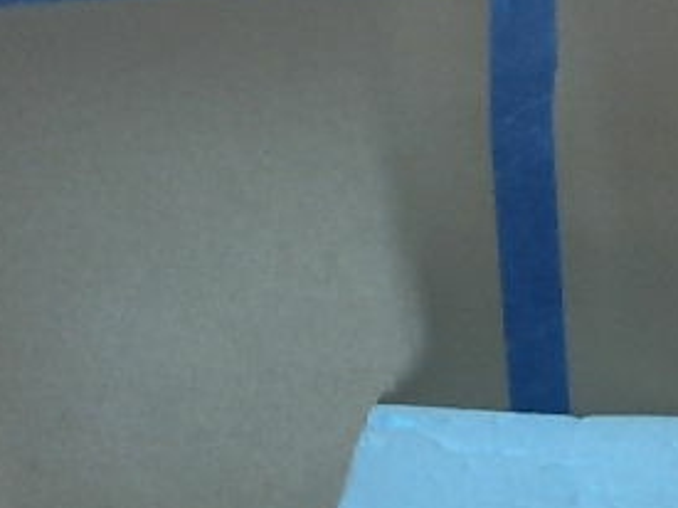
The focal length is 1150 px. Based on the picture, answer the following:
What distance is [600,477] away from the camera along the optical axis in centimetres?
16.5

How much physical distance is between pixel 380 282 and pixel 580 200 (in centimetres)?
3.6

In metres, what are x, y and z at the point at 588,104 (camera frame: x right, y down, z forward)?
(0.039, -0.023, 0.175)

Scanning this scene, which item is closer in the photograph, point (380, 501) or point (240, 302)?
point (380, 501)

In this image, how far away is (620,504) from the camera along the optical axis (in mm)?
158

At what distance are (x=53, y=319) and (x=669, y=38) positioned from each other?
11.2 centimetres

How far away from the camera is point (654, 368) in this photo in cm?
18.5

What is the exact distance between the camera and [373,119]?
0.18 meters

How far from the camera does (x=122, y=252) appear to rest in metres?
0.20

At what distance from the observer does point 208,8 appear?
18.3 centimetres

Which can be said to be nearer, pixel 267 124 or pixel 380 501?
pixel 380 501

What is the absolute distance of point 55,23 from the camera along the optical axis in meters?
0.19

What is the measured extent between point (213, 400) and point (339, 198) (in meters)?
0.04

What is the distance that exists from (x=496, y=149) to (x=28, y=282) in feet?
0.27

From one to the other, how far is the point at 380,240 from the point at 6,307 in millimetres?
66

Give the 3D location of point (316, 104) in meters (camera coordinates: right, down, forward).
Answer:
(-0.003, -0.024, 0.184)

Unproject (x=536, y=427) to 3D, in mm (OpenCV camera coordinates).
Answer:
(32, 28, 184)

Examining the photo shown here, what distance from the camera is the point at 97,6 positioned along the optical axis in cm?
18.6

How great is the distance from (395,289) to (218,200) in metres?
0.03

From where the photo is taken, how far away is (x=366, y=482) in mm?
170
